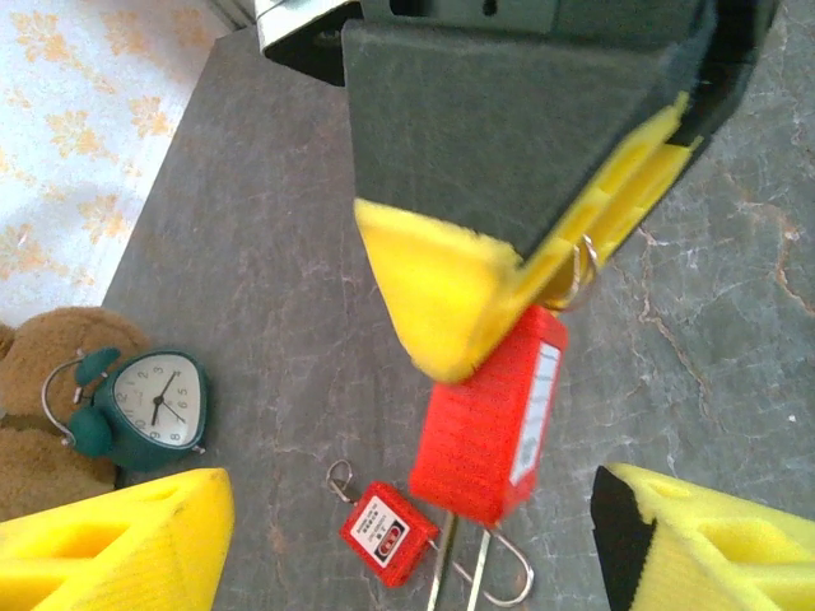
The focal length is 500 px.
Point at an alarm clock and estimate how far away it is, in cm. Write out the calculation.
Position in the image: (143, 419)
Endpoints: (123, 466), (125, 363)
Span in the image = sqrt((125 - 123)^2 + (466 - 363)^2) = 103 px
Actual span: about 7.8 cm
Depth = focal length * actual span / span in the image = 500 * 7.8 / 103 = 37.9 cm
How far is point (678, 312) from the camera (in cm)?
27.3
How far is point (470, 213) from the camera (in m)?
0.082
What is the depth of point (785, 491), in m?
0.224
